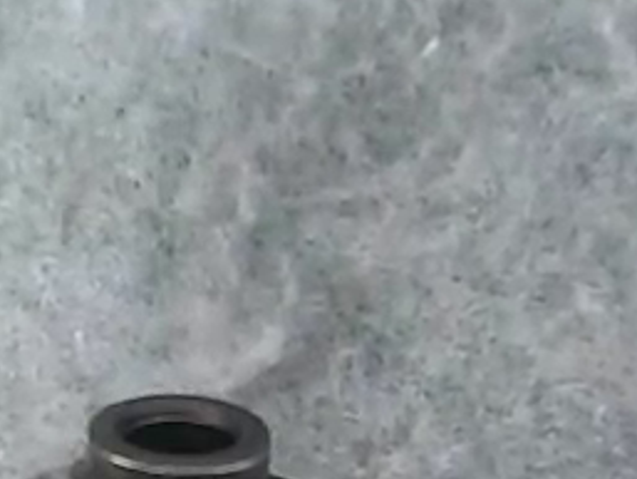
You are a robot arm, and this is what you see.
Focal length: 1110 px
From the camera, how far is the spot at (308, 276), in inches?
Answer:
6.1 inches
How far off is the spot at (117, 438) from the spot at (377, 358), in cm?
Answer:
5.0 centimeters
